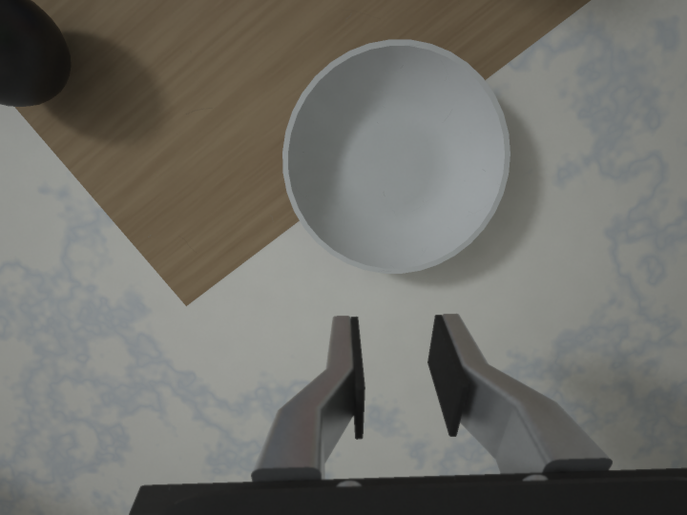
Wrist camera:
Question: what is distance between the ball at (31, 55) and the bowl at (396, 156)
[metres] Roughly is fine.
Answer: 0.19 m.

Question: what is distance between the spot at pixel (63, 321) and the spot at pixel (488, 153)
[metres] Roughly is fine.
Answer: 0.29 m.

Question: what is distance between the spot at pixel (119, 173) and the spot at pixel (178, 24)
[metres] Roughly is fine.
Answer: 0.09 m.

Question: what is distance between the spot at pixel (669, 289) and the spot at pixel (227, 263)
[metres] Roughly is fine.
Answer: 0.29 m.

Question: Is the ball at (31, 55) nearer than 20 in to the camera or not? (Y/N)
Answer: Y.

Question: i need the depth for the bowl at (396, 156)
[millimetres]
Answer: 230 mm.

